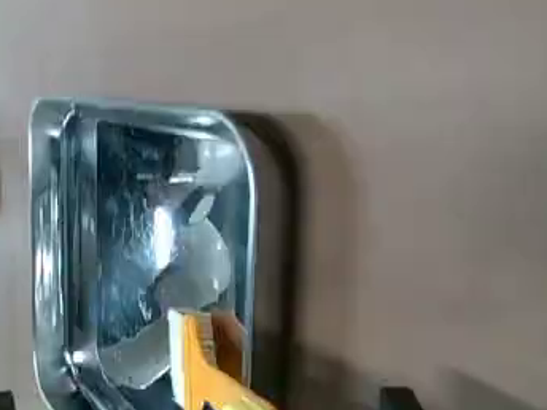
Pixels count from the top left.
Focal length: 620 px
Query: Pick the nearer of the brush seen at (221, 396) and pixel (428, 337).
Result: pixel (428, 337)
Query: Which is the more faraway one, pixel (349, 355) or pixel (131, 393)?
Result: pixel (131, 393)
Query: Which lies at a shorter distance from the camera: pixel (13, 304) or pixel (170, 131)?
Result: pixel (170, 131)
